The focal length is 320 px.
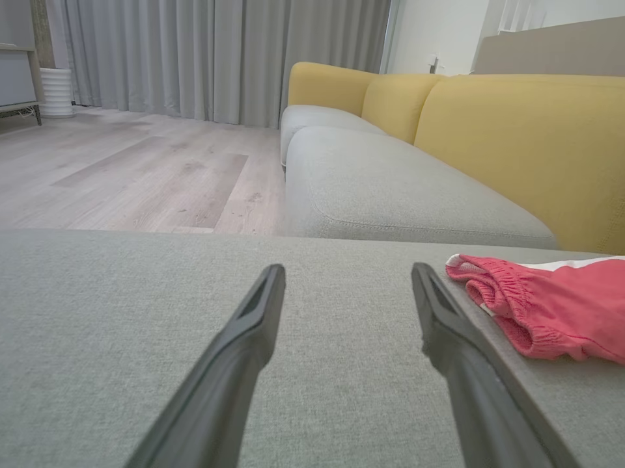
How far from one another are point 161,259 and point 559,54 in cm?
146.7

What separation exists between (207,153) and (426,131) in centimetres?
147.1

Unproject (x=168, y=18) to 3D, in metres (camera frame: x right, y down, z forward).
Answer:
(-1.327, -2.005, 3.108)

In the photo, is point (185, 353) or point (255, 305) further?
point (185, 353)

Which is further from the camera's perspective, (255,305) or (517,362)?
(517,362)

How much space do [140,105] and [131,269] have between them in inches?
146.27

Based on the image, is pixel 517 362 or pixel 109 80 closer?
pixel 517 362

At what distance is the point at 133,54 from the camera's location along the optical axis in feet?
10.541

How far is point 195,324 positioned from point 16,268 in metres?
0.182

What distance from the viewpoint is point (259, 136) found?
2.992m

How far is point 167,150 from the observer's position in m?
2.166

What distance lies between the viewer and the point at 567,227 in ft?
2.164

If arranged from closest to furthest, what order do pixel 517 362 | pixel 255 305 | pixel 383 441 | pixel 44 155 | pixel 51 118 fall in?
pixel 255 305 → pixel 383 441 → pixel 517 362 → pixel 44 155 → pixel 51 118

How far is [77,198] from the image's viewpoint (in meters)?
1.328

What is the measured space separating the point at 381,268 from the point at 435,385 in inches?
5.83

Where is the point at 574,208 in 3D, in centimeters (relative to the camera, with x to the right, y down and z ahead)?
(58.5, -5.8, 64.7)

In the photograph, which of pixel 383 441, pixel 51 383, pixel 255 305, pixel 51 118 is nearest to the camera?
pixel 255 305

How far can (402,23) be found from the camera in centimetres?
282.3

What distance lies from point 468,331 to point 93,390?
200 mm

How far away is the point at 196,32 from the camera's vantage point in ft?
10.317

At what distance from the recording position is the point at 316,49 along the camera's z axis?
3302 mm

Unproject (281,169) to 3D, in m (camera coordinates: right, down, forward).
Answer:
(-0.194, -0.415, 2.095)

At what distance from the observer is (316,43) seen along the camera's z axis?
10.767 feet
